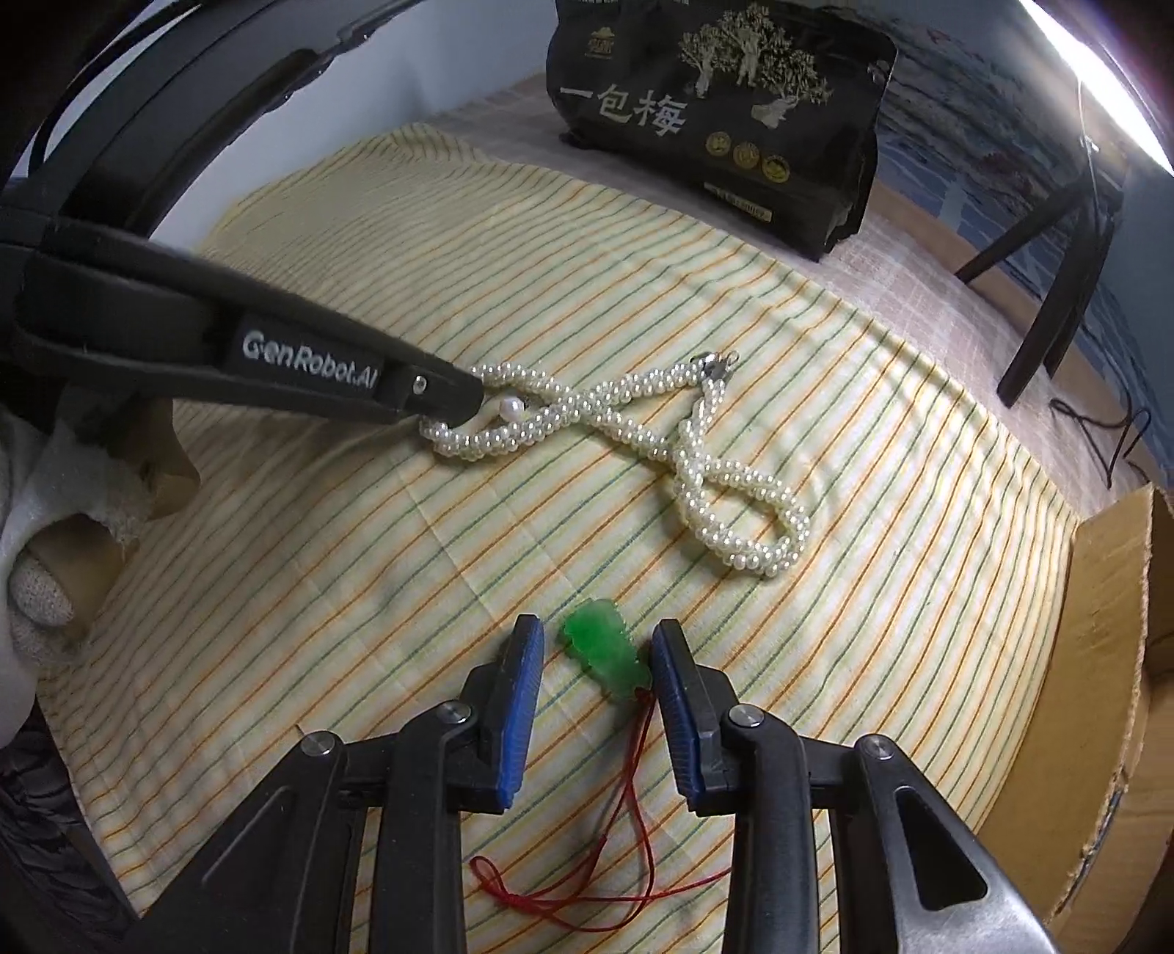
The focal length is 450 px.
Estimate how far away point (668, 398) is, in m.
0.157
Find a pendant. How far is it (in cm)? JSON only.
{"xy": [608, 649], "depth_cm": 12.1}
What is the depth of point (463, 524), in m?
0.137
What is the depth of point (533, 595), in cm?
12.8
